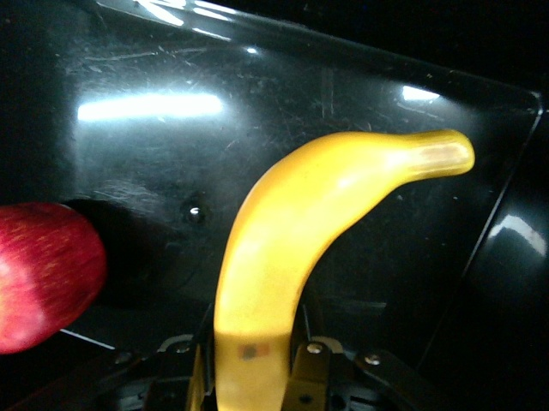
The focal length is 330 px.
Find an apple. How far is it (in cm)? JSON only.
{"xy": [52, 252], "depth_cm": 15.1}
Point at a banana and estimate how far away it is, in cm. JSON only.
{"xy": [321, 188], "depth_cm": 11.7}
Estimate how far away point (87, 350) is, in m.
0.22
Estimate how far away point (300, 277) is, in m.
0.12
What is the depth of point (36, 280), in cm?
14.3
